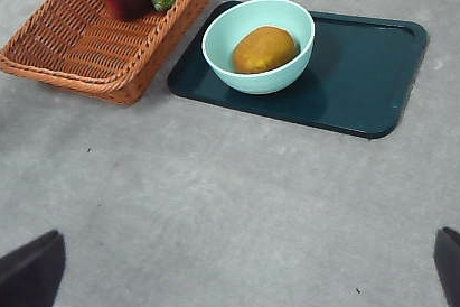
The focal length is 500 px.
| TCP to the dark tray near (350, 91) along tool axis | 40 cm. |
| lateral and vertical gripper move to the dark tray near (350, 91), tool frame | Right: 11 cm / down: 9 cm. |
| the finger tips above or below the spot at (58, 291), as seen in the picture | Above. |
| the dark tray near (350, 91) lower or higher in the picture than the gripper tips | Higher. |
